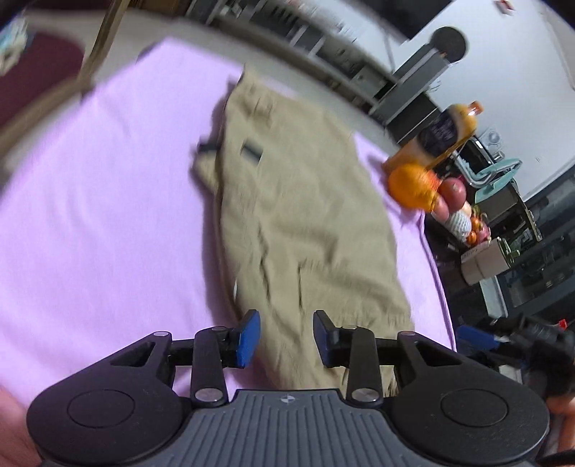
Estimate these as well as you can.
Prompt: Who is nearer to the camera, the point at (243, 175) or the point at (362, 78)? Answer in a sentence.
Response: The point at (243, 175) is in front.

Prompt: Can you tell me whether the point at (489, 121) or the point at (70, 224) is closer to the camera? Tell me briefly.
Response: Going with the point at (70, 224).

Prompt: So how far away from us is the point at (185, 279) in this picture? Tell me briefly.
Response: Roughly 20.7 centimetres.

Prompt: From this vantage point, how far off is the point at (140, 169)? Tell me briefly.
Response: Roughly 22.6 centimetres.

Prompt: How far away from the viewer does the point at (235, 114) sit? Tell me briefly.
Response: Somewhere near 31.9 centimetres.

Prompt: Determine the distance from the point at (140, 169) to the point at (489, 121). Tell me briefly.
Response: Just about 329.8 centimetres.

Prompt: Not the pixel distance, the real one: how far is the point at (243, 175) from the point at (185, 279)? Answer in a sentence.
Response: I'd say 12.8 centimetres.

Prompt: How far apart, point to point, are the point at (362, 78) and the point at (70, 224)? Tell me briefly.
Response: 244.3 centimetres or so.

